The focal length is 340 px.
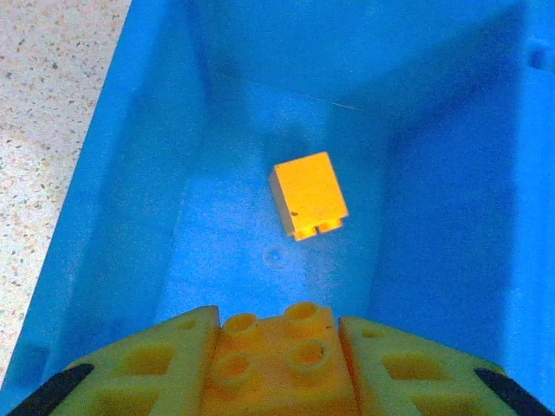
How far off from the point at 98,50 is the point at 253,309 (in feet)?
0.647

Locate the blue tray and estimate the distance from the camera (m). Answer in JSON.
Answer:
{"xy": [122, 191], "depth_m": 0.113}

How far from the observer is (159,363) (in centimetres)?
7.0

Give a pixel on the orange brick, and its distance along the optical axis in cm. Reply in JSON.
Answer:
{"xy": [276, 355], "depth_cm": 7.1}

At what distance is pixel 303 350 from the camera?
69mm

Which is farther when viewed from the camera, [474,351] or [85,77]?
[85,77]

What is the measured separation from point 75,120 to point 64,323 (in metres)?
0.164

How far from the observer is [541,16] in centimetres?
12.9

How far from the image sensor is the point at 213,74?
0.213m

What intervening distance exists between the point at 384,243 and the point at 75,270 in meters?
0.174

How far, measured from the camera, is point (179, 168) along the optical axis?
0.184 meters

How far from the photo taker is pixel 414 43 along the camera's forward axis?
0.528ft

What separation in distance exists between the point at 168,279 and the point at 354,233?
0.390 feet

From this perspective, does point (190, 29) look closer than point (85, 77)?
Yes

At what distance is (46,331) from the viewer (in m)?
0.090

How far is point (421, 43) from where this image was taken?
0.160 meters

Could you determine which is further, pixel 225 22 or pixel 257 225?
pixel 257 225

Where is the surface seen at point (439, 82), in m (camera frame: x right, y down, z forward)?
(0.086, -0.067, 0.178)

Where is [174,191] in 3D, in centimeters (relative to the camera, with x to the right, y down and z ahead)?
(-5.6, -0.9, 18.5)
